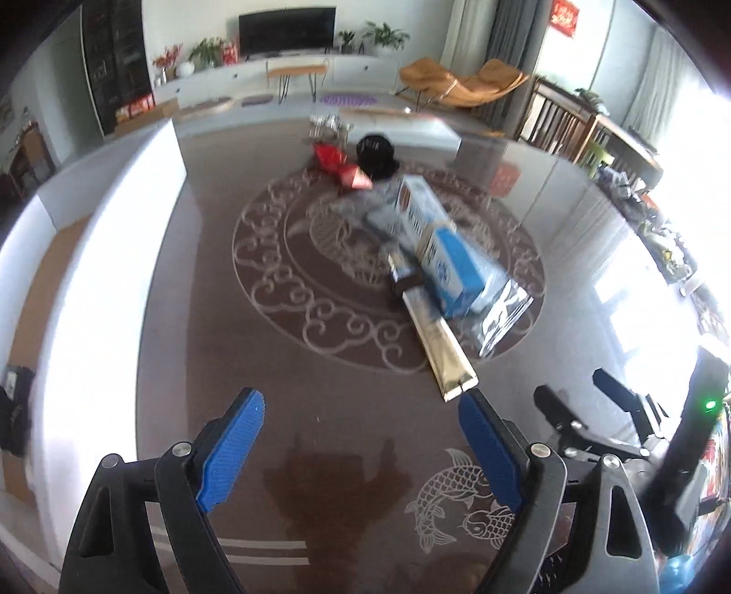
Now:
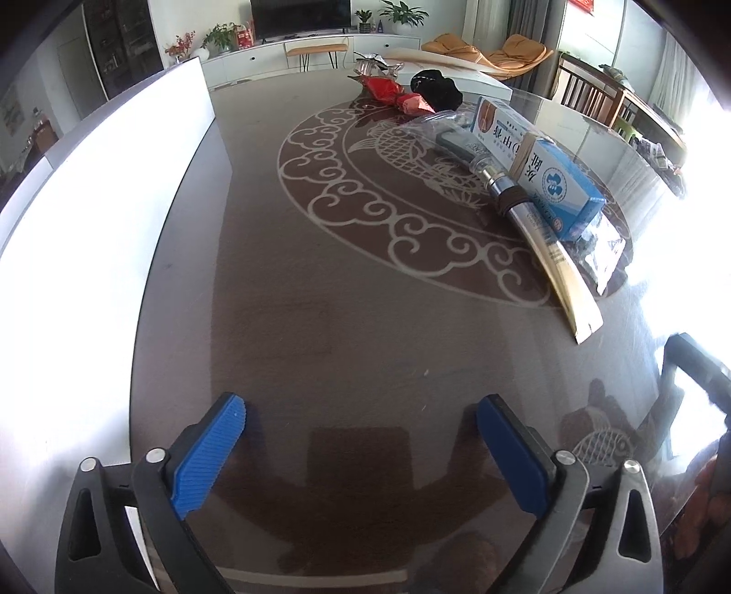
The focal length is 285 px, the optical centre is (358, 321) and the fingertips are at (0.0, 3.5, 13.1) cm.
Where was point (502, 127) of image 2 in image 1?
[413, 212]
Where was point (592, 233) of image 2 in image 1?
[485, 304]
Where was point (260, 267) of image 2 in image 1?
[217, 340]
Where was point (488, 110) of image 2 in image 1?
[405, 194]
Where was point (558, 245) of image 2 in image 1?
[441, 322]
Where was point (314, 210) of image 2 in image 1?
[255, 296]
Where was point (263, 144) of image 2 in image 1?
[223, 217]
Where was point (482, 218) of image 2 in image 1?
[383, 298]
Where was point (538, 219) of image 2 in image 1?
[426, 301]
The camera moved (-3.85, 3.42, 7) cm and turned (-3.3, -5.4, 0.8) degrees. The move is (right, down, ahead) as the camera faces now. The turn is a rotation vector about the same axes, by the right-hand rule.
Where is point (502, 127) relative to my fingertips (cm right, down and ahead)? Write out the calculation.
In image 1: (413, 212)
Lens distortion: too large to triangulate
Estimated depth ≈ 15.8 cm
Right of the camera ≈ 11.0 cm
Down from the camera ≈ -14.7 cm
Offset = (right, down, depth) - fingertips = (11.0, -14.7, 15.8) - (0.0, 3.5, 13.1) = (11.0, -18.2, 2.7) cm
Between the fingers? no
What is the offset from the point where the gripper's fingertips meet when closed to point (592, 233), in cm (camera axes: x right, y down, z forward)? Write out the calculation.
In image 1: (485, 304)
Lens distortion: too large to triangulate
Estimated depth ≈ 15.1 cm
Right of the camera ≈ 17.6 cm
Down from the camera ≈ -6.6 cm
Offset = (right, down, depth) - fingertips = (17.6, -6.6, 15.1) - (0.0, 3.5, 13.1) = (17.6, -10.1, 2.0) cm
Between the fingers? no
